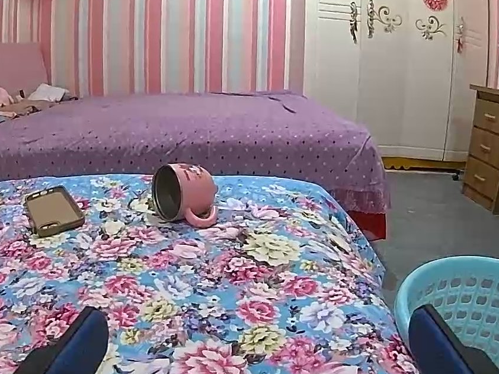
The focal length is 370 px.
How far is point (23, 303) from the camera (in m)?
0.303
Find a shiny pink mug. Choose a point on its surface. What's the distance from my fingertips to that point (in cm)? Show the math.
Where the fingertips would meet: pixel (257, 308), depth ≈ 12.9 cm
Shiny pink mug: pixel (184, 190), depth ≈ 46.4 cm
Forward = object depth - fingertip depth = 46.4 - 12.9 = 33.5 cm
Right of the fingertips ≈ -9.1 cm
Down from the fingertips ≈ -5.9 cm
Straight-line distance = √(forward² + right² + down²) = √(33.5² + (-9.1)² + (-5.9)²) = 35.2 cm
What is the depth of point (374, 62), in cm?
239.5
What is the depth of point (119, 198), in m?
0.550
